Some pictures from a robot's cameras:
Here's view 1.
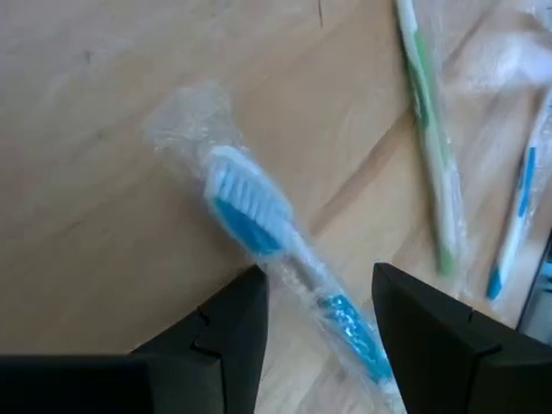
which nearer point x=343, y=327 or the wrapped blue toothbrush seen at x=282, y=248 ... wrapped blue toothbrush seen at x=282, y=248
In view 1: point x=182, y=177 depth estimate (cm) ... 9.2
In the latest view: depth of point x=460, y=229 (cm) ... 19.2
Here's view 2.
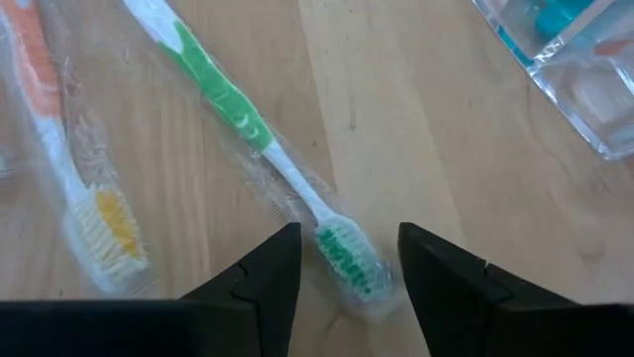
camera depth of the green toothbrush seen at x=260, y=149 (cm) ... 11.9
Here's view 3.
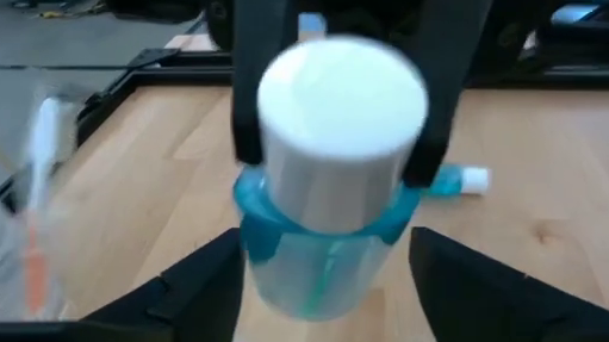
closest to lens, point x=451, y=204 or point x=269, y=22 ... point x=269, y=22
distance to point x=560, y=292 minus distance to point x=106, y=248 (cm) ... -24.9
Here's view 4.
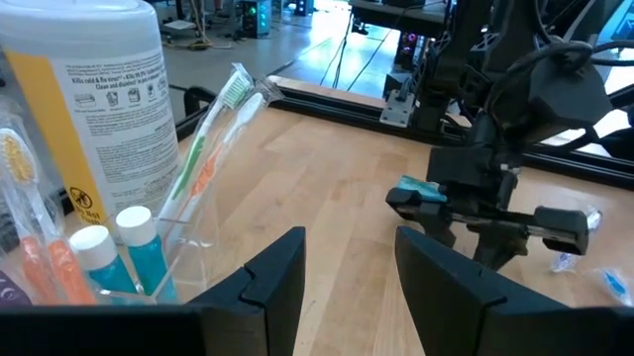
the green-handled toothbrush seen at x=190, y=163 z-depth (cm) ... 27.9
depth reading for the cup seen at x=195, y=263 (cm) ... 31.3
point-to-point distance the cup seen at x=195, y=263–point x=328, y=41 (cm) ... 466.4
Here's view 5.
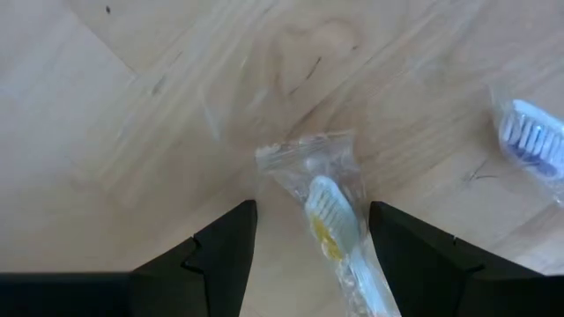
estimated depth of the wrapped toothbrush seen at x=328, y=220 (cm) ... 10.3
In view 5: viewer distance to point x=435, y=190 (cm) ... 10.0
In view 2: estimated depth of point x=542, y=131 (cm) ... 14.7
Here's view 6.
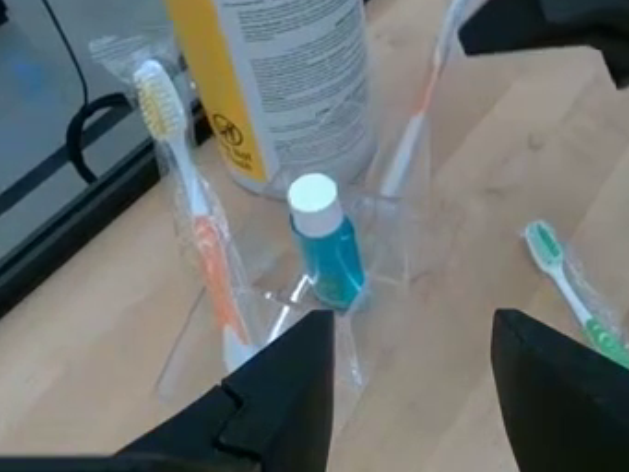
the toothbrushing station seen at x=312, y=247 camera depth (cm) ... 28.8
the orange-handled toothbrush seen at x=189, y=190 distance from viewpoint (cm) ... 25.1
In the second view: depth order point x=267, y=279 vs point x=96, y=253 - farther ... point x=96, y=253
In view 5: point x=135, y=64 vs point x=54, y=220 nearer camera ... point x=135, y=64
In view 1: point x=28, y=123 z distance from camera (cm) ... 7.1
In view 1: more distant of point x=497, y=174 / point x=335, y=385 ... point x=497, y=174
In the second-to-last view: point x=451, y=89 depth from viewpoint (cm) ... 8.7
